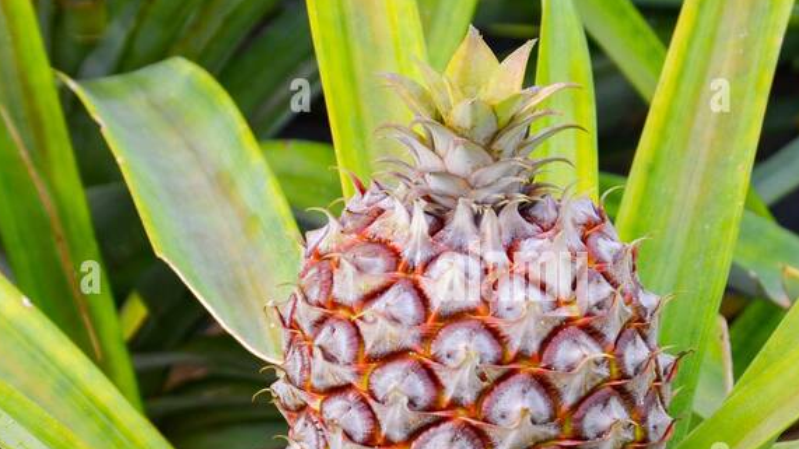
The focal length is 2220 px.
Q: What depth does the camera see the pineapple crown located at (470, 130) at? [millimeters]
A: The pineapple crown located at (470, 130) sits about 673mm away.
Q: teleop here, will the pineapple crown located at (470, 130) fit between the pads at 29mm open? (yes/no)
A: No.
